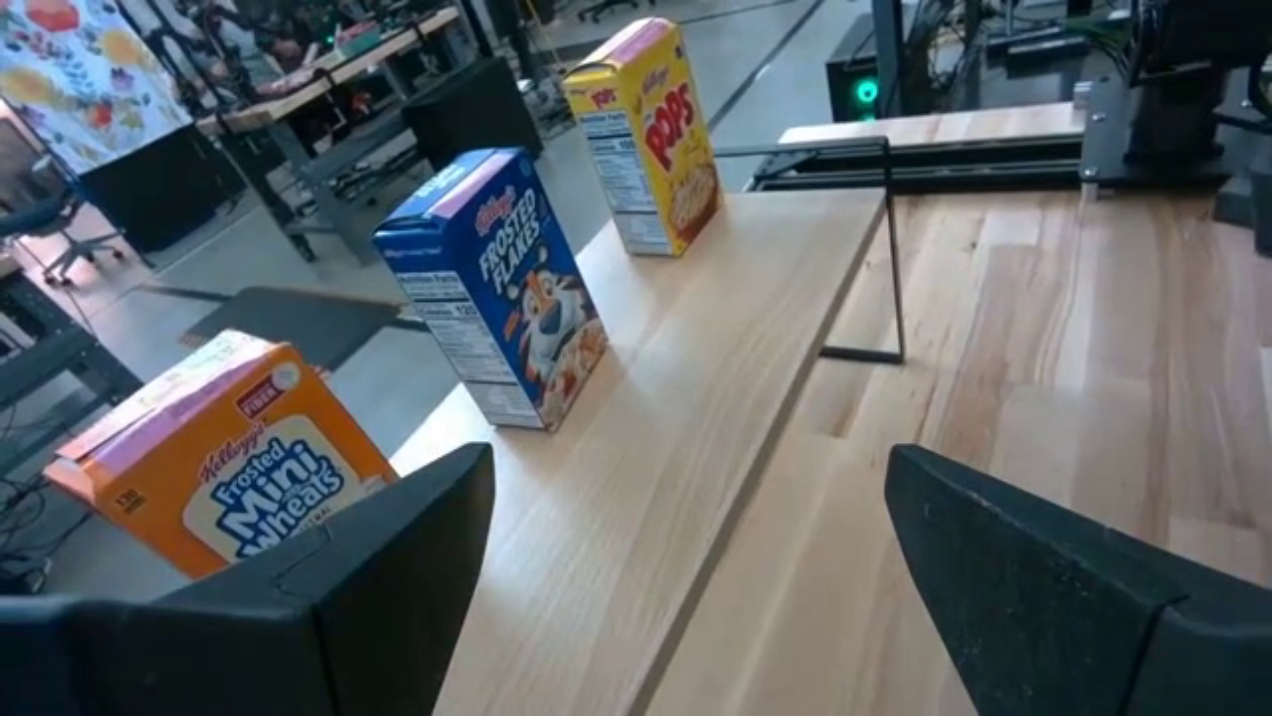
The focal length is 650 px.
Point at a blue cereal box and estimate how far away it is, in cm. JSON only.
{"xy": [470, 239], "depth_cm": 26.7}
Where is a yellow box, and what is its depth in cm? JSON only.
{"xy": [629, 86], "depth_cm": 35.5}
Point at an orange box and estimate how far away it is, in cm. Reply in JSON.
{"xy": [231, 456], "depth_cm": 21.0}
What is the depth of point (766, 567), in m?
0.40
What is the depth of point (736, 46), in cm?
416.6
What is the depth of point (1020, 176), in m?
0.60
